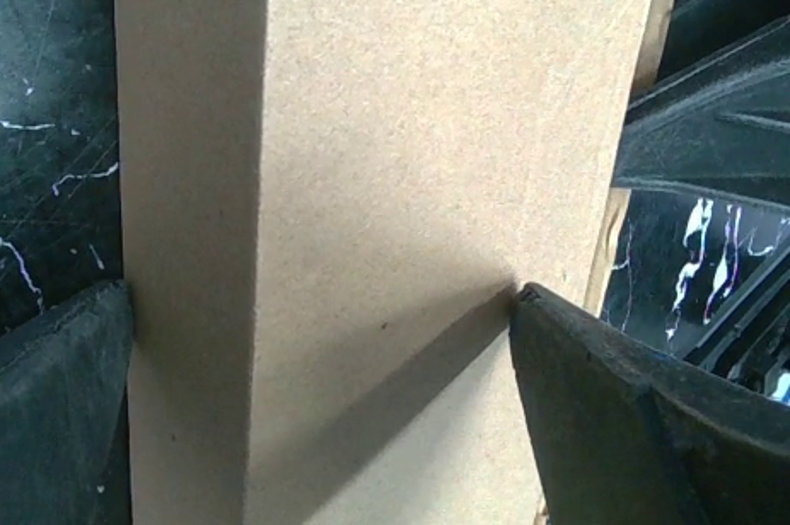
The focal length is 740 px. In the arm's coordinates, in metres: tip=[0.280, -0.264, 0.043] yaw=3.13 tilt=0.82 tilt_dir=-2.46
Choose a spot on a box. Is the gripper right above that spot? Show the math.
Box: pixel (386, 21)
Where the gripper would land: (317, 295)
Gap right in the image ≈ -0.008 m, ignoring height (the point only appears right of the landing spot because of the viewpoint)
Gap up in the image ≈ 0.058 m
Image right, in the arm's axes = (cos(yaw), sin(yaw)) = (cos(3.13), sin(3.13)) = (-1.000, 0.012)
Image up, in the arm's axes = (-sin(yaw), cos(yaw)) = (-0.012, -1.000)
Move = gap right * image right + gap up * image up = -0.008 * (-1.000, 0.012) + 0.058 * (-0.012, -1.000) = (0.007, -0.058) m
New position = tip + move = (0.280, -0.264) + (0.007, -0.058) = (0.287, -0.322) m
Length of the move = sqrt(0.007^2 + (-0.058)^2) = 0.058 m
Lined up (within 0.02 m)? 0.058 >= 0.02, so no
